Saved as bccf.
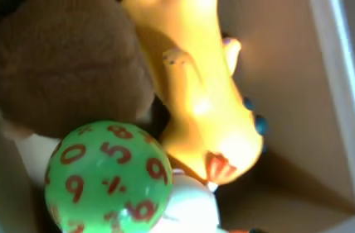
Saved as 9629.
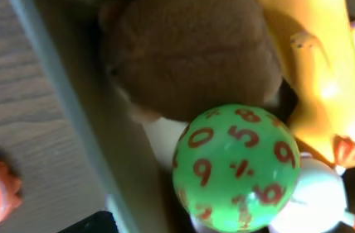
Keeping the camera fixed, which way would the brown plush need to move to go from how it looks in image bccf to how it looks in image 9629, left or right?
right
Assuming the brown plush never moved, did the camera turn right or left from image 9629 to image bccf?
right
